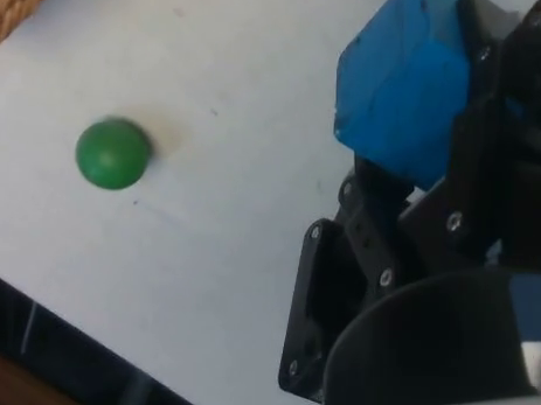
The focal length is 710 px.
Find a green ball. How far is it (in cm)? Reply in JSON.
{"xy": [113, 149], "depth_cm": 43.2}
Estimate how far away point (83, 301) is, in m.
0.602
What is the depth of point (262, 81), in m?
0.419
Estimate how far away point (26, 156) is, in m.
0.493
